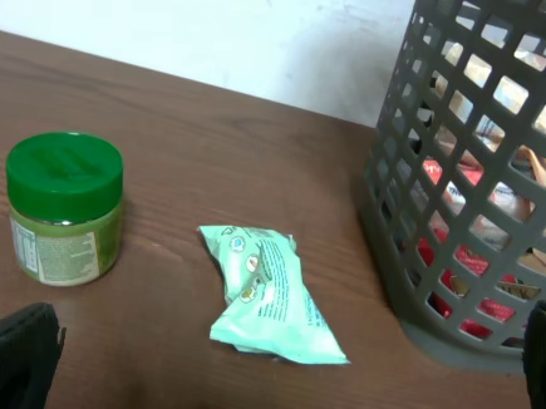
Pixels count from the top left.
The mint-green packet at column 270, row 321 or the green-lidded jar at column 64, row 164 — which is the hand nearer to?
the mint-green packet
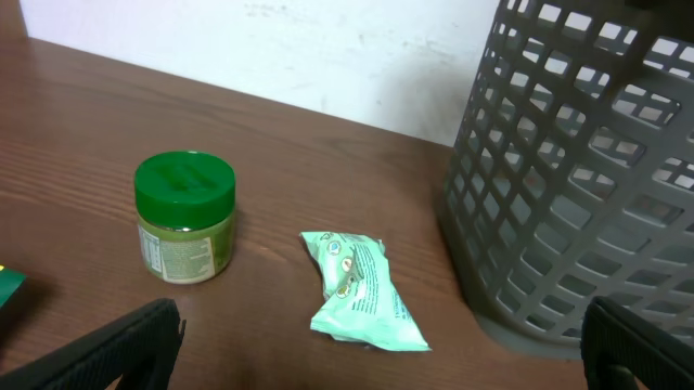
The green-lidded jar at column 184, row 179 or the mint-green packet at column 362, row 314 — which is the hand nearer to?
the mint-green packet
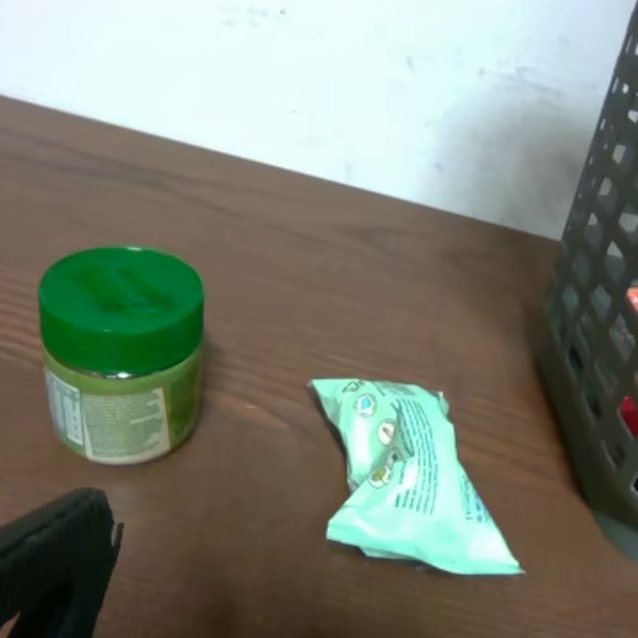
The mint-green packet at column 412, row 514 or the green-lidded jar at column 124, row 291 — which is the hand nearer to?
the mint-green packet
